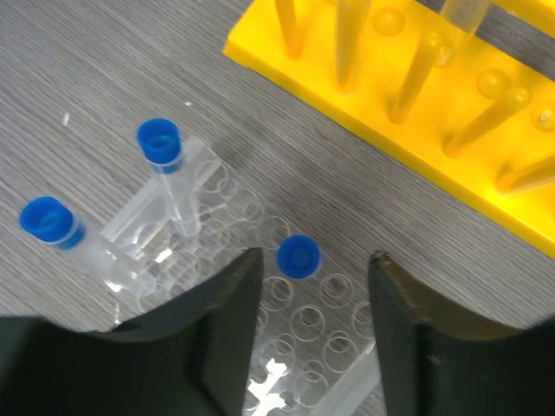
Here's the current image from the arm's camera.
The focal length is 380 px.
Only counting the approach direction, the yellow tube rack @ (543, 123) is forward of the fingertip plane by 7.2 cm.
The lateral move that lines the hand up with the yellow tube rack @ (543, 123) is 11.5 cm right.
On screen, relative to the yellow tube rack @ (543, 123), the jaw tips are lower.
